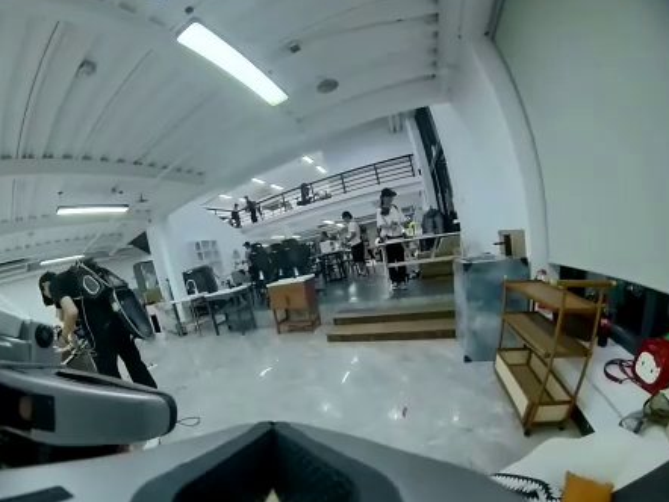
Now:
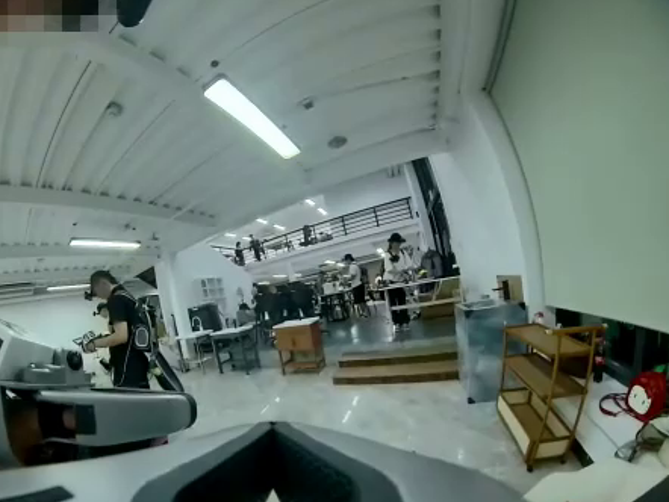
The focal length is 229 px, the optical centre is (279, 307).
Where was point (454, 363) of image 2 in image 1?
[451, 321]
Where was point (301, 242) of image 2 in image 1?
[299, 201]
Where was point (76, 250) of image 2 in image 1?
[65, 220]
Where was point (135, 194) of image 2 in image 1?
[118, 155]
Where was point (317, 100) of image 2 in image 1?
[304, 43]
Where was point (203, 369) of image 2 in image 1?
[200, 332]
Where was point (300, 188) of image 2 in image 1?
[292, 139]
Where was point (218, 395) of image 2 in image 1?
[215, 355]
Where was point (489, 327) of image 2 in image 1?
[489, 281]
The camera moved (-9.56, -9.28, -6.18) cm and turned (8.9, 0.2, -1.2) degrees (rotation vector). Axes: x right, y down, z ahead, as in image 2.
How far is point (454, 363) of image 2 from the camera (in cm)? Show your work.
Match in image 1: (451, 321)
Lens distortion: too large to triangulate
Depth ≈ 210.0 cm
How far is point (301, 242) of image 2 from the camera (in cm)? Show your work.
Match in image 1: (299, 201)
Lens distortion: small
With the camera's turn undone = (299, 201) rotated by (-8.9, -0.2, 1.2) degrees = (299, 242)
Disparity in x = 299 − 301 = -2 px, too small to triangulate
Depth ≈ 536.4 cm
